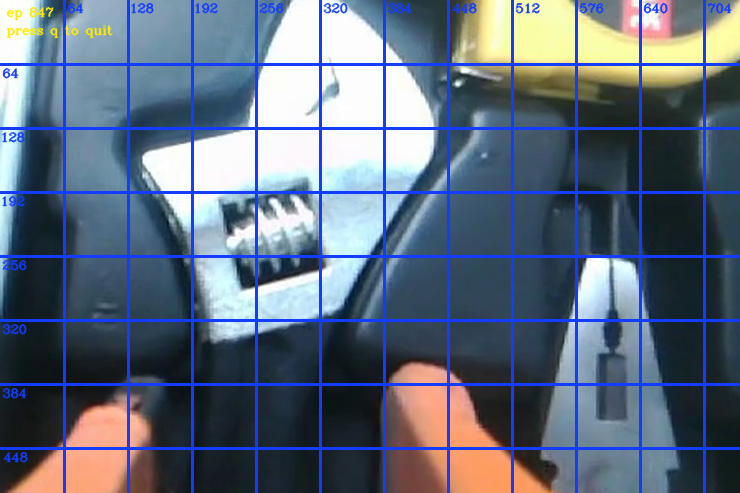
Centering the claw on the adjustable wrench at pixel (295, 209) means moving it 0.3 cm to the right and 2.4 cm up.
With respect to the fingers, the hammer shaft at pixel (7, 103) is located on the left.
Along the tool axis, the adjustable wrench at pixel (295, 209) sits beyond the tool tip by 3.0 cm.
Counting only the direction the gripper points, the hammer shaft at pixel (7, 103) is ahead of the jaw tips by 3.4 cm.
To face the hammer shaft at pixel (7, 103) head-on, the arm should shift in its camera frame up.
